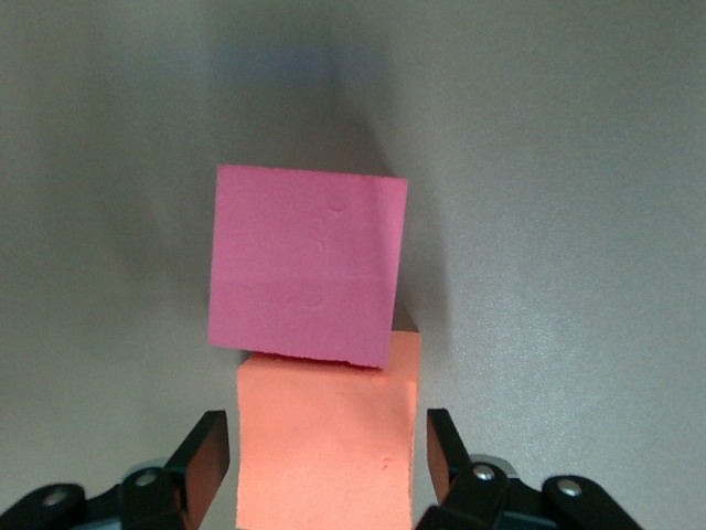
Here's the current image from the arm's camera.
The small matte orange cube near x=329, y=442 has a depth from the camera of 139 millimetres.
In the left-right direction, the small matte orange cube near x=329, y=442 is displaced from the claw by 2 millimetres right.
